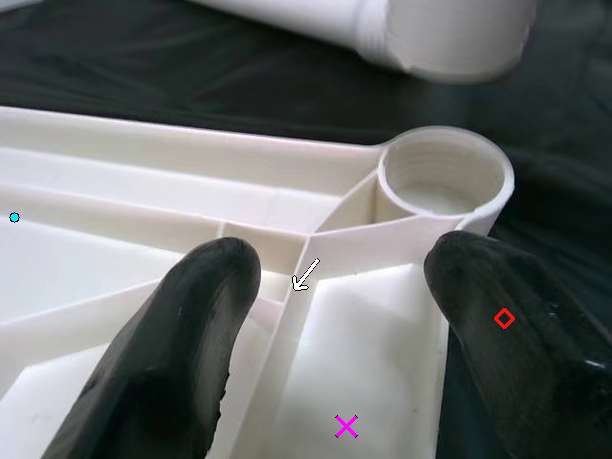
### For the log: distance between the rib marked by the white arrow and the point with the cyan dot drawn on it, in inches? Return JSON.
{"value_in": 6.3}

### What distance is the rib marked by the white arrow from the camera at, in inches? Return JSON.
{"value_in": 5.6}

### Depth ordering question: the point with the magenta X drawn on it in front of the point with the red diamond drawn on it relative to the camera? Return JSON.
{"value": false}

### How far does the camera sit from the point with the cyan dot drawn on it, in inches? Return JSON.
{"value_in": 7.8}

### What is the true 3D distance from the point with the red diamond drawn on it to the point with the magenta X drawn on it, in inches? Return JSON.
{"value_in": 2.8}

